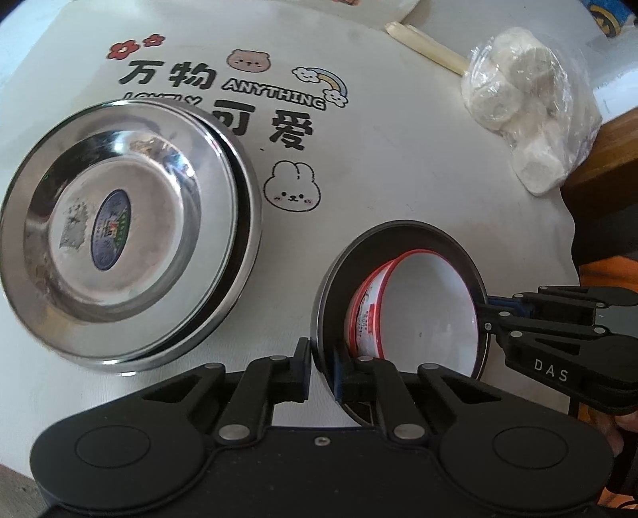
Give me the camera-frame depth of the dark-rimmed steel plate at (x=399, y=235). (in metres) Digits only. 0.16
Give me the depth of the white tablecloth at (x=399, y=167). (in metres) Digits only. 0.24
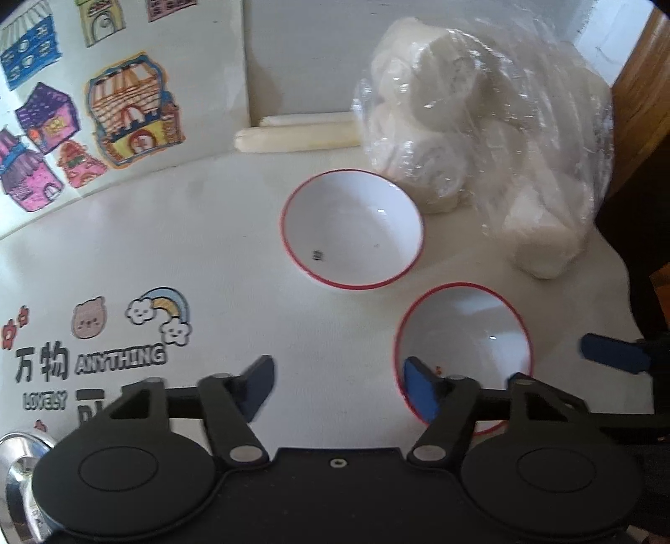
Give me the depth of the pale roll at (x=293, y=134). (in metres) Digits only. 0.24
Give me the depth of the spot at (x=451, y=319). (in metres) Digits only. 0.19
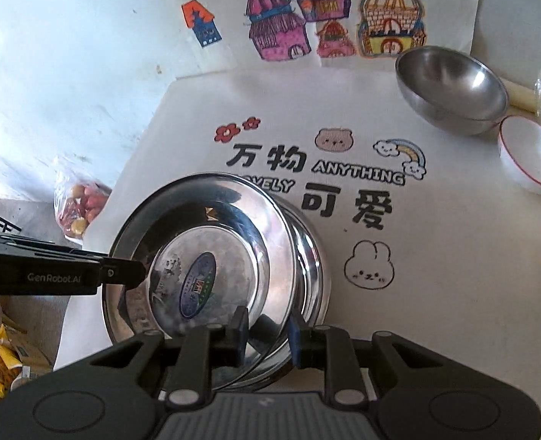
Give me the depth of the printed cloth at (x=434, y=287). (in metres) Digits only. 0.19
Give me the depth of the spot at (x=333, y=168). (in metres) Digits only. 0.26
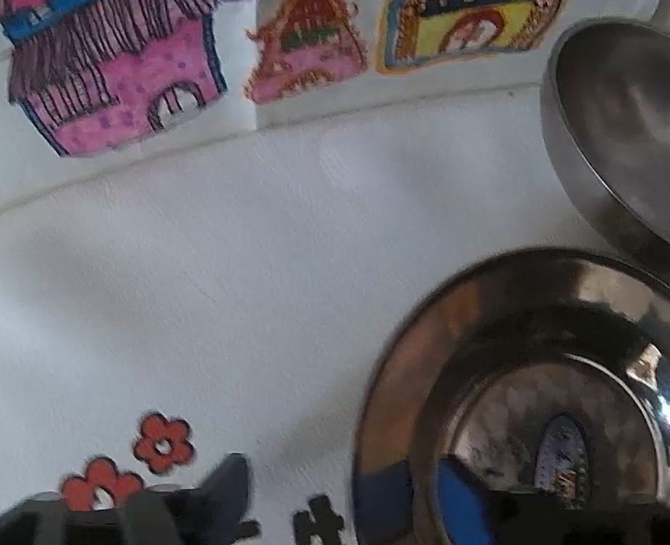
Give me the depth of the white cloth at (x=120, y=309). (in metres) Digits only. 0.19
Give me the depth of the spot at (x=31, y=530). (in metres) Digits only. 0.08
